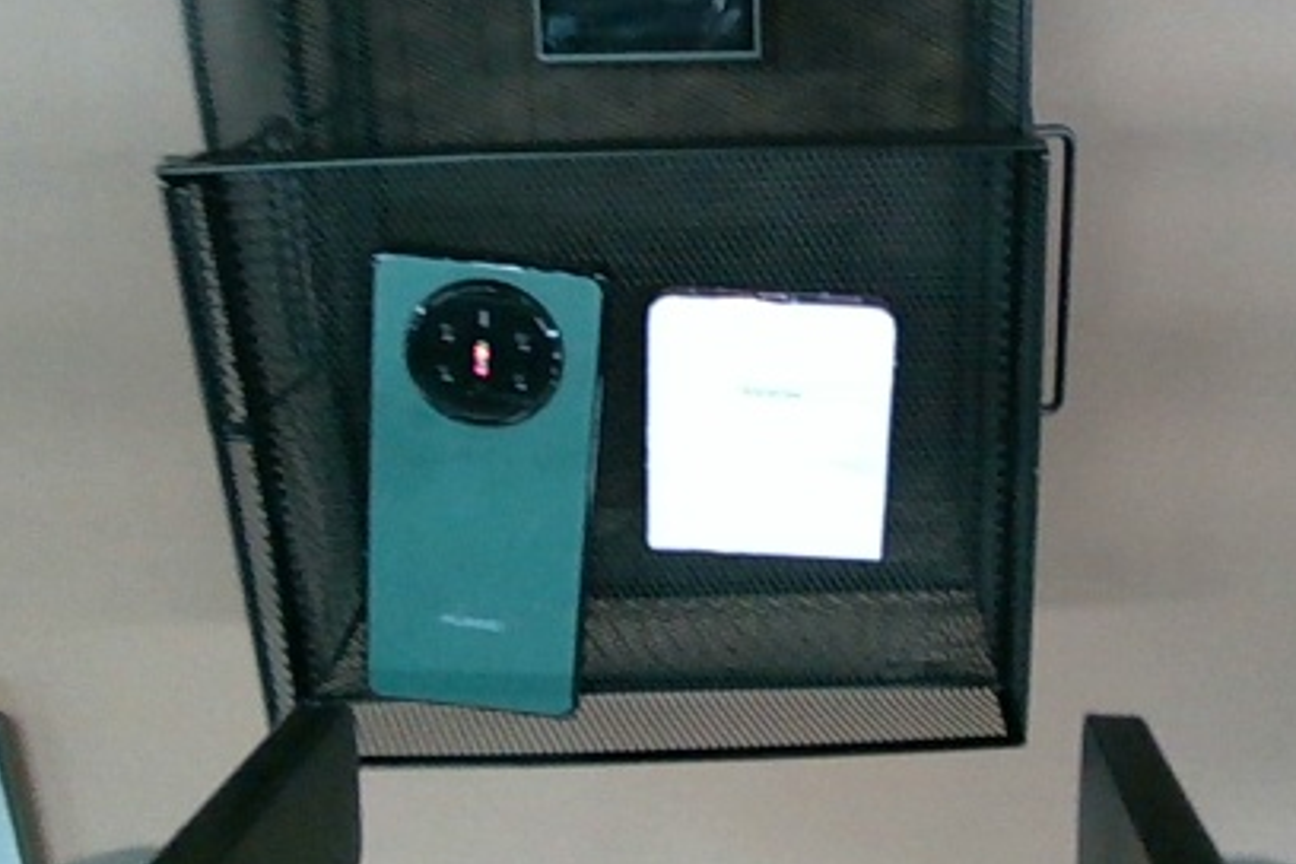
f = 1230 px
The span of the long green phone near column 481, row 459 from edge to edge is 7.0 centimetres.
